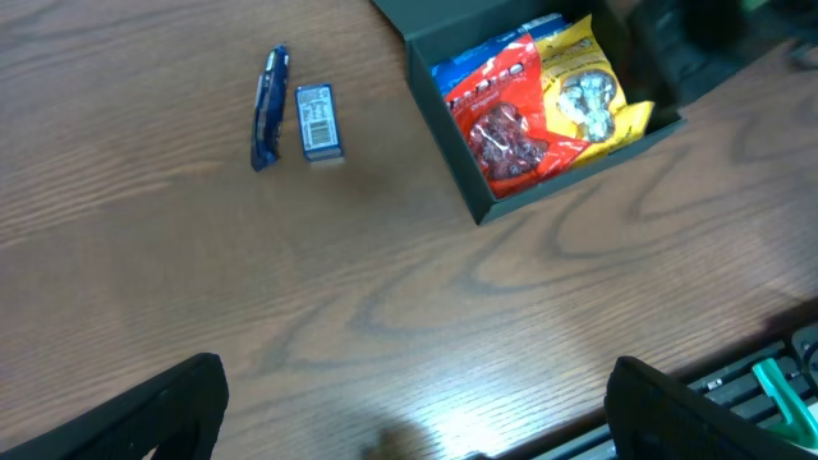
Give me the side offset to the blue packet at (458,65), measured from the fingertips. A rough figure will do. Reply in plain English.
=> It's 2 inches to the right.
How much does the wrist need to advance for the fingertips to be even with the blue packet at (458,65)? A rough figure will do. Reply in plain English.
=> It's 15 inches.
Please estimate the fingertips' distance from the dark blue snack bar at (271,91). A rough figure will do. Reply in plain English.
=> That's about 16 inches.
